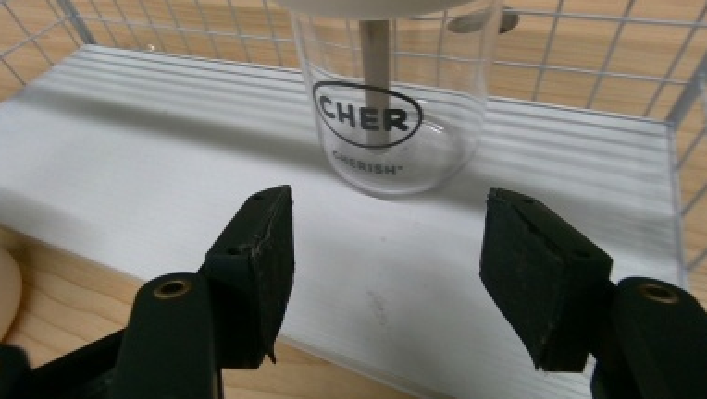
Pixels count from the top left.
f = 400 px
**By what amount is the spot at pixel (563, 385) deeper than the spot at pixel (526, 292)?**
Roughly 0.034 m.

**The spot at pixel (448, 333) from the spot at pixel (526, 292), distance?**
Roughly 0.055 m.

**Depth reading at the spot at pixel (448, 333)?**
Roughly 0.134 m.

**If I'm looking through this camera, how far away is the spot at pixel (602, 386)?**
Roughly 0.071 m.

